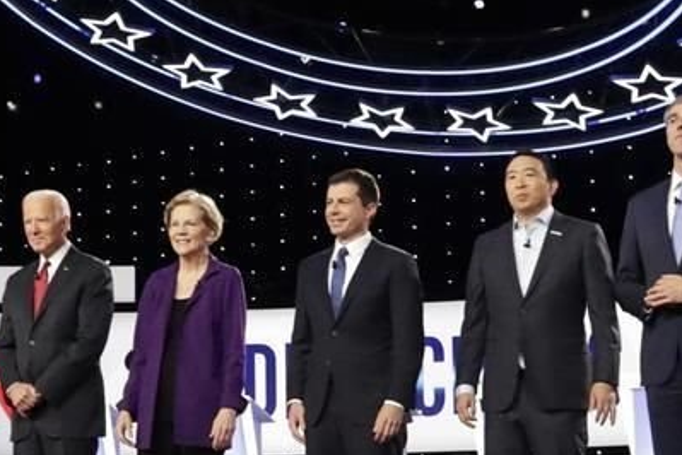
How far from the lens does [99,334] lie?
17.3 feet

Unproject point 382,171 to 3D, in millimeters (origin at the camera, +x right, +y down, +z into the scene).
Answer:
(332, -446, 13122)

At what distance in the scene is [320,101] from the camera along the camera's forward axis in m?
10.9

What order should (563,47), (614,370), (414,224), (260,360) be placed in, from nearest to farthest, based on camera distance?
(614,370)
(260,360)
(563,47)
(414,224)

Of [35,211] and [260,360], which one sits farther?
[260,360]

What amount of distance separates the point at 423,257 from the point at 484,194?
2.43ft

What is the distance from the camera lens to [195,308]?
16.9 feet

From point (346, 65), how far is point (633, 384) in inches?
137

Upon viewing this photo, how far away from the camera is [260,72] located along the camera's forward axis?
1065 centimetres

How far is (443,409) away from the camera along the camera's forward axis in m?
9.07

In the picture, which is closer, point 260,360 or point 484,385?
point 484,385

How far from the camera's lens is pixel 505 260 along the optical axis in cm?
482

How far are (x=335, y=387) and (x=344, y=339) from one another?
0.15m

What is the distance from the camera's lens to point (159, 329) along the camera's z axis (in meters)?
5.14

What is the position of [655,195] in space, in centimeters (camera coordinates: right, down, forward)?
(90, -9, 466)

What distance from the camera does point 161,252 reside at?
1298cm

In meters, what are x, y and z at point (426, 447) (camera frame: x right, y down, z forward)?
(0.49, 1.25, 9.10)

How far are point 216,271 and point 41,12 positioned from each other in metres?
4.66

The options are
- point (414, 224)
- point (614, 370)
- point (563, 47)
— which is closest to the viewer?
point (614, 370)

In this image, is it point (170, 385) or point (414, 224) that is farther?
point (414, 224)

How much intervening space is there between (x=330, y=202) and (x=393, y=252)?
0.28 meters

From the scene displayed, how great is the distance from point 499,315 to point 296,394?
69 centimetres

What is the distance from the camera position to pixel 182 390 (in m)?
5.08
